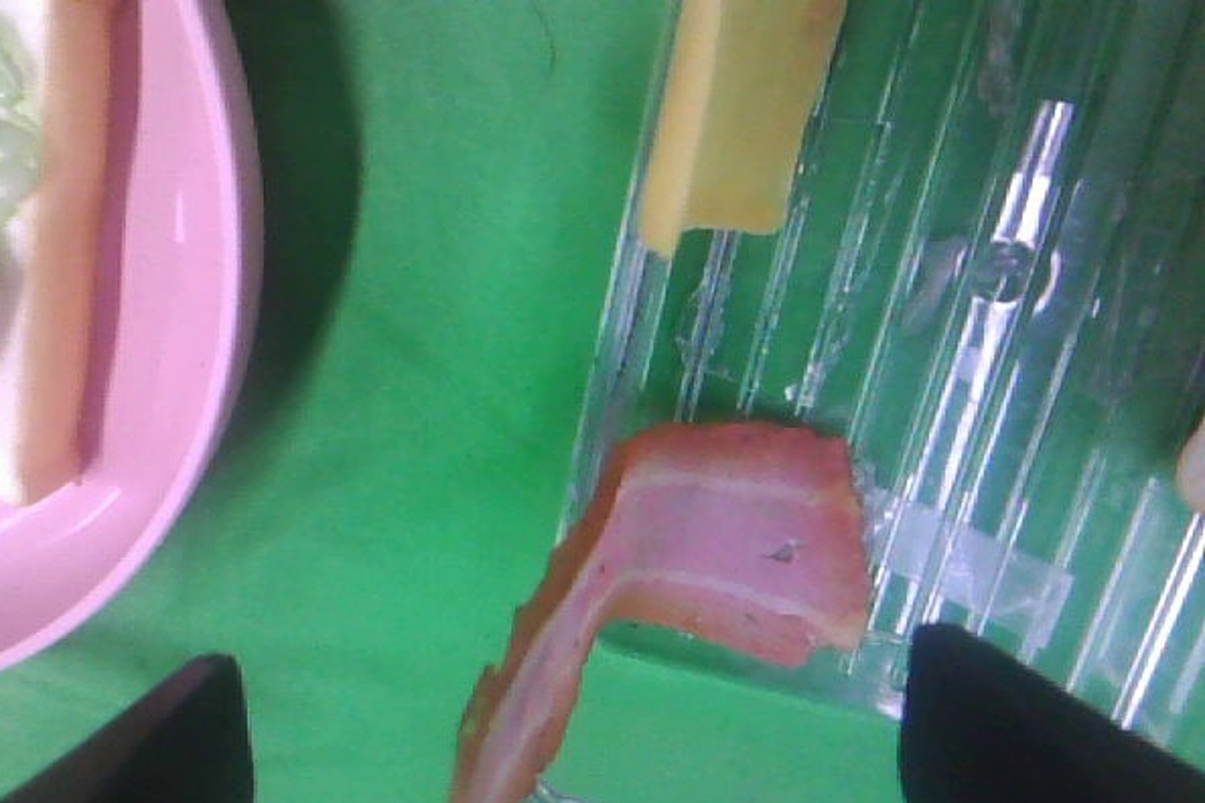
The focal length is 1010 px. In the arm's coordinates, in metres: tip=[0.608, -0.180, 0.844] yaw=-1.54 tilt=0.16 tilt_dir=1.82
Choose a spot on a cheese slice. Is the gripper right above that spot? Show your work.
Cheese slice: at (743, 49)
Spot straight below the gripper: (572, 643)
Error right in the picture ≈ 0.016 m
Error up in the picture ≈ 0.073 m
Picture right, in the arm's axes = (cos(yaw), sin(yaw)) = (cos(-1.54), sin(-1.54)) = (0.031, -1.000)
Picture up, in the arm's axes = (-sin(yaw), cos(yaw)) = (1.000, 0.031)
Move = error right × picture right + error up × picture up = 0.016 × (0.031, -1.000) + 0.073 × (1.000, 0.031) = (0.073, -0.014) m
New position = tip + move = (0.608, -0.180) + (0.073, -0.014) = (0.681, -0.194) m
Distance to move = √(0.073² + (-0.014)²) = 0.074 m
Lined up (within 0.02 m)? 0.074 ≥ 0.02, so no
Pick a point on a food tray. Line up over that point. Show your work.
Food tray: at (972, 303)
Spot straight below the gripper: (572, 643)
Error right in the picture ≈ 0.064 m
Error up in the picture ≈ 0.029 m
Picture right, in the arm's axes = (cos(yaw), sin(yaw)) = (cos(-1.54), sin(-1.54)) = (0.031, -1.000)
Picture up, in the arm's axes = (-sin(yaw), cos(yaw)) = (1.000, 0.031)
Move = error right × picture right + error up × picture up = 0.064 × (0.031, -1.000) + 0.029 × (1.000, 0.031) = (0.031, -0.063) m
New position = tip + move = (0.608, -0.180) + (0.031, -0.063) = (0.639, -0.243) m
Distance to move = √(0.031² + (-0.063)²) = 0.070 m
Lined up already (within 0.02 m)? 0.070 ≥ 0.02, so no
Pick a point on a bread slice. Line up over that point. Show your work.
Bread slice: at (9, 441)
Spot straight below the gripper: (572, 643)
Error right in the picture ≈ -0.115 m
Error up in the picture ≈ 0.000 m
Picture right, in the arm's axes = (cos(yaw), sin(yaw)) = (cos(-1.54), sin(-1.54)) = (0.031, -1.000)
Picture up, in the arm's axes = (-sin(yaw), cos(yaw)) = (1.000, 0.031)
Move = error right × picture right + error up × picture up = -0.115 × (0.031, -1.000) + 0.000 × (1.000, 0.031) = (-0.004, 0.115) m
New position = tip + move = (0.608, -0.180) + (-0.004, 0.115) = (0.604, -0.065) m
Distance to move = √((-0.004)² + 0.115²) = 0.115 m
Lined up already (within 0.02 m)? 0.115 ≥ 0.02, so no
